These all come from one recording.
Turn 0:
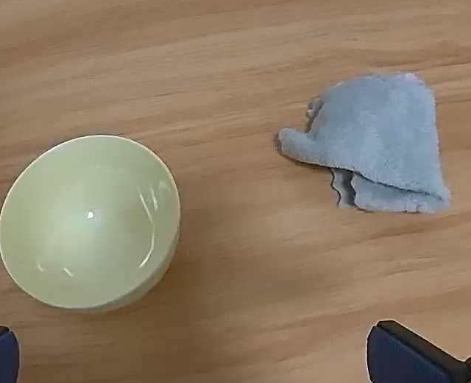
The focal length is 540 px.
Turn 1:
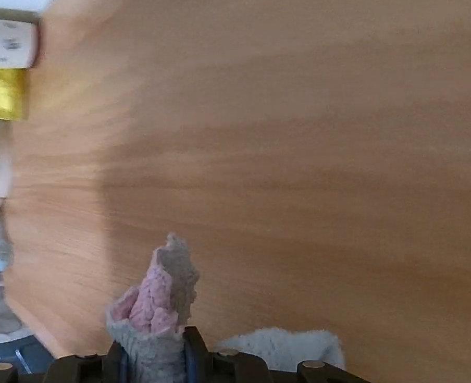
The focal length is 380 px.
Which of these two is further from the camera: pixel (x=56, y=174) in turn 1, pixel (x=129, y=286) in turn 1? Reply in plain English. Of pixel (x=56, y=174) in turn 1 and pixel (x=129, y=286) in turn 1, the one farther from the camera is pixel (x=56, y=174) in turn 1.
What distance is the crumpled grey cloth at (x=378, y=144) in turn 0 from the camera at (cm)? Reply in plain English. Measured from the camera, the crumpled grey cloth at (x=378, y=144) in turn 0 is 35.1 centimetres away.
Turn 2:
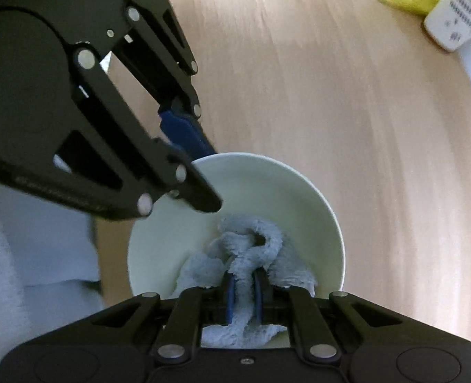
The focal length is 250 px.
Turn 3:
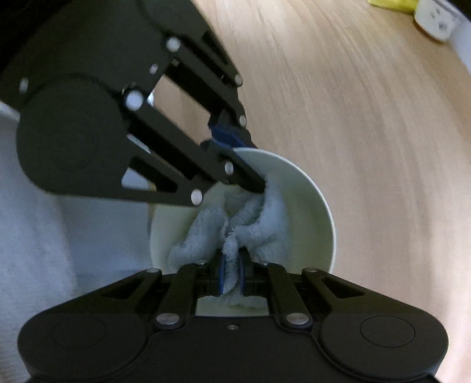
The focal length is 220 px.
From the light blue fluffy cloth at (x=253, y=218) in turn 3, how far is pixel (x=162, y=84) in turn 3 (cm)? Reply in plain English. A straight line from the light blue fluffy cloth at (x=253, y=218) in turn 3 to pixel (x=162, y=84) in turn 3 would be 21.0 centimetres long.
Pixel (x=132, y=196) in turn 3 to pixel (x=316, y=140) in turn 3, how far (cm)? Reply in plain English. Straight-line distance, pixel (x=132, y=196) in turn 3 to pixel (x=316, y=140) in turn 3: 15.6 centimetres.
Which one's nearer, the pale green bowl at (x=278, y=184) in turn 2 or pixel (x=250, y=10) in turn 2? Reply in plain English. Checking the pale green bowl at (x=278, y=184) in turn 2 against pixel (x=250, y=10) in turn 2, the one with less depth is the pale green bowl at (x=278, y=184) in turn 2.
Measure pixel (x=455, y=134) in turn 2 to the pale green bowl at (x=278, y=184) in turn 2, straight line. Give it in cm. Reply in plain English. Between pixel (x=455, y=134) in turn 2 and the pale green bowl at (x=278, y=184) in turn 2, the distance is 22.5 centimetres.
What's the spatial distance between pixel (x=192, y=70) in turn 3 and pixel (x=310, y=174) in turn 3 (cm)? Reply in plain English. The real-world distance between pixel (x=192, y=70) in turn 3 and pixel (x=310, y=174) in turn 3 is approximately 12.4 centimetres.
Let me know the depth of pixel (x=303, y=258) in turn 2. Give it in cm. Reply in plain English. The depth of pixel (x=303, y=258) in turn 2 is 14.3 centimetres.
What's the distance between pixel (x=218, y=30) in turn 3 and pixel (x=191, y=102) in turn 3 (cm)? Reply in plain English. Taking depth into account, pixel (x=218, y=30) in turn 3 and pixel (x=191, y=102) in turn 3 are 12.4 centimetres apart.
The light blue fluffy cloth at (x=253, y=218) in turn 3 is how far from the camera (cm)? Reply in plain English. The camera sees the light blue fluffy cloth at (x=253, y=218) in turn 3 at a depth of 14.2 centimetres.
